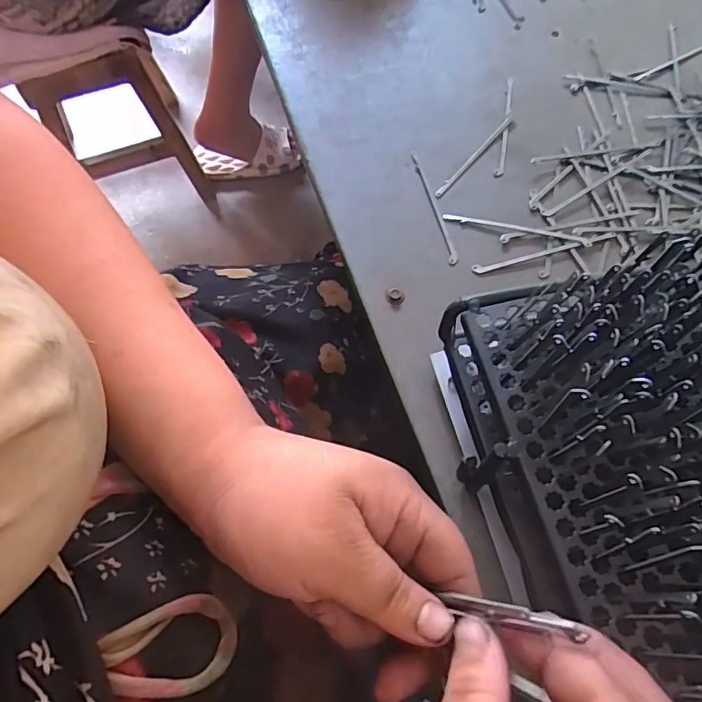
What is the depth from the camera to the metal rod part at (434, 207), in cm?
41.1
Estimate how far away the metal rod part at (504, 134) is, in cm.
44.4
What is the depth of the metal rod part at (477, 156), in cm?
43.0
